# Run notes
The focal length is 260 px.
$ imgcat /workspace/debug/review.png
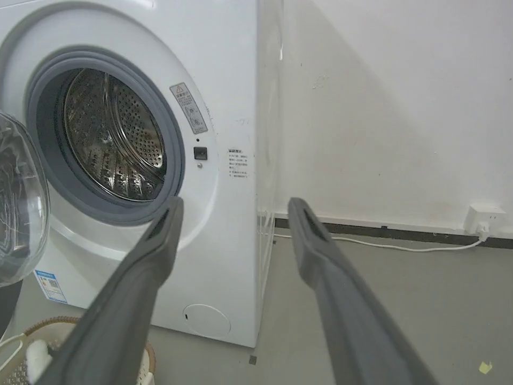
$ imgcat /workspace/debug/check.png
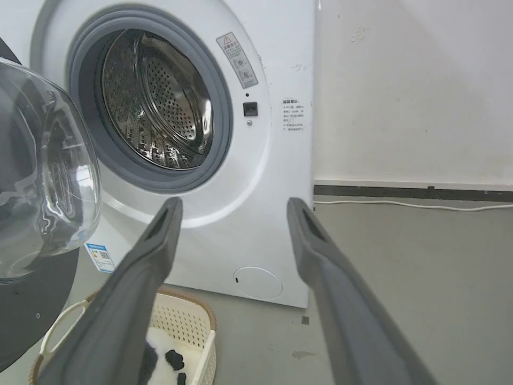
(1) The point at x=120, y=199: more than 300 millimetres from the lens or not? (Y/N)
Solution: Y
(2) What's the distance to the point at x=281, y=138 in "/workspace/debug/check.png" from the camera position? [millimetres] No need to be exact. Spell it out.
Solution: Four hundred seven millimetres
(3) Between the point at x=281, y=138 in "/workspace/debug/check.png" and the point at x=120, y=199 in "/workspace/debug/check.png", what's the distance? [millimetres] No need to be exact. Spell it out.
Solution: Four hundred two millimetres
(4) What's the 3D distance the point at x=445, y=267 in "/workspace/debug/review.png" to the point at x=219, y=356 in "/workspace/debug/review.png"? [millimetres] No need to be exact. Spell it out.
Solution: Seven hundred fifty-two millimetres
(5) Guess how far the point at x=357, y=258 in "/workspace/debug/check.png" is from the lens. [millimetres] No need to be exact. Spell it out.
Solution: Seven hundred seventy-one millimetres
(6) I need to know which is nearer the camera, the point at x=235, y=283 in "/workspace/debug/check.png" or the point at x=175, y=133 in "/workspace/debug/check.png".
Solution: The point at x=235, y=283 in "/workspace/debug/check.png"
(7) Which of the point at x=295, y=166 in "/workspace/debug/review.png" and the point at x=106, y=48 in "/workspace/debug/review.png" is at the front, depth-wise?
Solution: The point at x=106, y=48 in "/workspace/debug/review.png"
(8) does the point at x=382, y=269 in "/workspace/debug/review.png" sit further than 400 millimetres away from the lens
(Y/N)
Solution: Y
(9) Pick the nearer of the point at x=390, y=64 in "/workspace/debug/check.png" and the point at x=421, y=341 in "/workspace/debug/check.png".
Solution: The point at x=421, y=341 in "/workspace/debug/check.png"
